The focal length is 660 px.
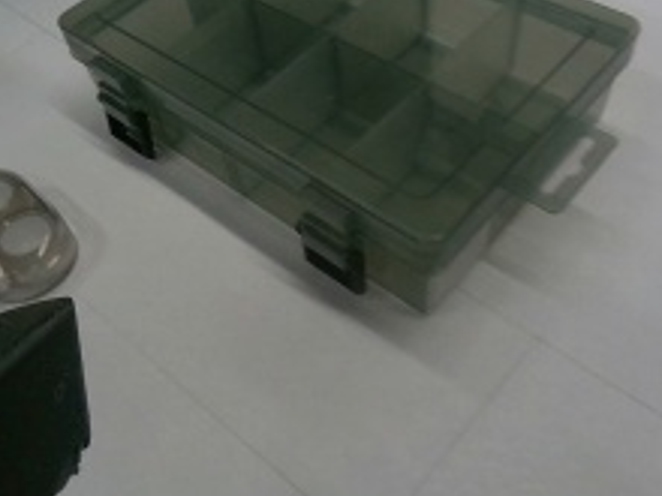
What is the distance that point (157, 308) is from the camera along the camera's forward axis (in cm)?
25.1

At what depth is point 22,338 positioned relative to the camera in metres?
0.077

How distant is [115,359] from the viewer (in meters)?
0.241

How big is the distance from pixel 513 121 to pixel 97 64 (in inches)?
6.51

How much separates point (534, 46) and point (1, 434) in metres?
0.270

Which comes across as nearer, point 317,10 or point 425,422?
point 425,422

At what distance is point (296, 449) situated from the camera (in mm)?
214

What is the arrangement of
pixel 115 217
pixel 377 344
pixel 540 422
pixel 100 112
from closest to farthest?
pixel 540 422
pixel 377 344
pixel 115 217
pixel 100 112

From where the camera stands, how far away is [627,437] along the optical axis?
0.204 m

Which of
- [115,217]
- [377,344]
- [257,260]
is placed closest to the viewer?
[377,344]

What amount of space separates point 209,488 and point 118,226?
121mm

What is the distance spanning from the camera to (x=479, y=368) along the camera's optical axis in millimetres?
223

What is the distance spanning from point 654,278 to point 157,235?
0.636ft

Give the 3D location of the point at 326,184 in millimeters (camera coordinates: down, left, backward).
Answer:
(-20, 1, -215)

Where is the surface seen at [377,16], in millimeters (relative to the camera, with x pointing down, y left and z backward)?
(-99, -20, -287)

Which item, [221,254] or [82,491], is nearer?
[82,491]

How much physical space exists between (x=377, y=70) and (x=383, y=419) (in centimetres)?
13.6

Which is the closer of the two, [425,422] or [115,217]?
[425,422]

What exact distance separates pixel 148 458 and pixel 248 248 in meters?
0.089

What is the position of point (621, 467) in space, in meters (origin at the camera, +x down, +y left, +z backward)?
(0.069, -0.091, -0.199)

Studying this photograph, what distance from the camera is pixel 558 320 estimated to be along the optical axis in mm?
231

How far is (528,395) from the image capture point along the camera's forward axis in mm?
216

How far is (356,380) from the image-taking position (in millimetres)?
226
